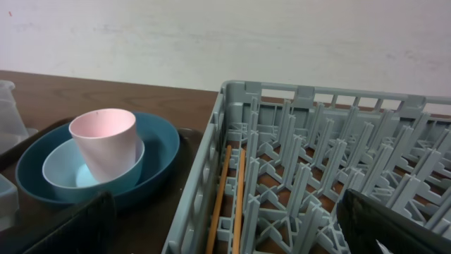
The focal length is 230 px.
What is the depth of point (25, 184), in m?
0.255
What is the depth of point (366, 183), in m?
0.305
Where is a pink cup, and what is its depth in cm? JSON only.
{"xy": [102, 130], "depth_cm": 31.4}
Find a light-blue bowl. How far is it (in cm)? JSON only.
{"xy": [65, 177], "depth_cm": 29.8}
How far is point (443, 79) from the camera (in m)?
0.519
